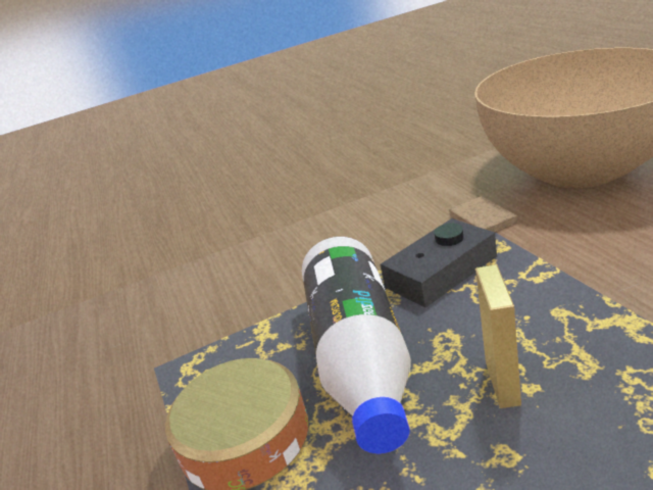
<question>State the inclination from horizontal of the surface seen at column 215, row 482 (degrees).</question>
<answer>90</answer>
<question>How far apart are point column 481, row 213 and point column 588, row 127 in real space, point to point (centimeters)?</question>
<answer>11.8</answer>
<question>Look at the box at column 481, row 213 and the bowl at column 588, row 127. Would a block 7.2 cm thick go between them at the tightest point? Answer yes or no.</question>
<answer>No</answer>
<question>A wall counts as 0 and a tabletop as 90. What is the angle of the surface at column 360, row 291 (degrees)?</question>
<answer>69</answer>
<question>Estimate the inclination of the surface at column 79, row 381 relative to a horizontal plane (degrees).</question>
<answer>0</answer>
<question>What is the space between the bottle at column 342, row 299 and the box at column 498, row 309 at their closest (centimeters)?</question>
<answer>4.8</answer>
